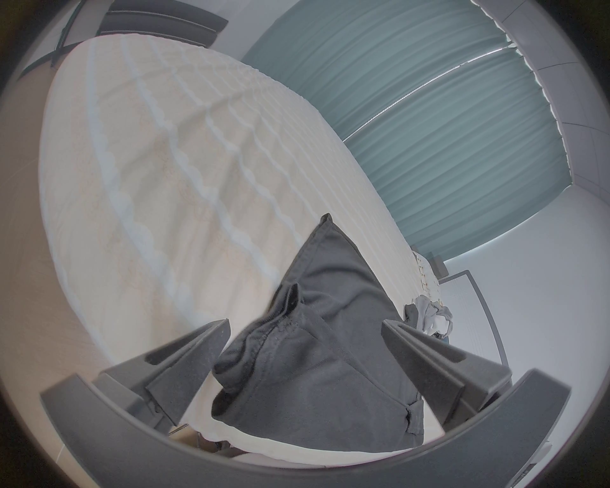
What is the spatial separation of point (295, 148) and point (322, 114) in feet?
4.650

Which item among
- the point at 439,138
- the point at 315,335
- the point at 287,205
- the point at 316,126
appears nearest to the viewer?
the point at 315,335

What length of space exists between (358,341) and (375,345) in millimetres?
62

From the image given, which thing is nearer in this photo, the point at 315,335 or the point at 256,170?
the point at 315,335

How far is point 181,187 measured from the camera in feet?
0.415

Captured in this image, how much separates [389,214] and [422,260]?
1.790 feet

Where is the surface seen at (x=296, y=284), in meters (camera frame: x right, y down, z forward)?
(-0.007, 0.040, 0.163)

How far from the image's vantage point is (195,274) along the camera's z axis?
4.27 inches

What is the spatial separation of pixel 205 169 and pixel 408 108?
1.753 metres

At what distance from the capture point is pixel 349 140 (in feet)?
4.516

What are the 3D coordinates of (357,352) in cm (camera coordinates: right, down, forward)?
(7.7, 15.4, 20.3)

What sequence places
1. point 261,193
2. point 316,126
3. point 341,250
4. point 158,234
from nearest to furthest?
point 158,234, point 261,193, point 341,250, point 316,126

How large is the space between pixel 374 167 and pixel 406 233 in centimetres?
78.8

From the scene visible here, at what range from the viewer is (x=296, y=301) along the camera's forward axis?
0.149 metres

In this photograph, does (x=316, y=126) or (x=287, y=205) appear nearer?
(x=287, y=205)

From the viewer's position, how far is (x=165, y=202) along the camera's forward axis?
110 millimetres

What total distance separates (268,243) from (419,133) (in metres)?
1.730

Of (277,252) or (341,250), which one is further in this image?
(341,250)

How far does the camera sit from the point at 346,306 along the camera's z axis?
8.93 inches

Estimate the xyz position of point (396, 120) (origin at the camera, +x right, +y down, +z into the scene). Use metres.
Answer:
(0.827, -1.101, 1.134)

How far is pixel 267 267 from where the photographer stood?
16.3cm

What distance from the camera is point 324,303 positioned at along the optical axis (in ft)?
0.628

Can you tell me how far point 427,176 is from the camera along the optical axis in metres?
1.263
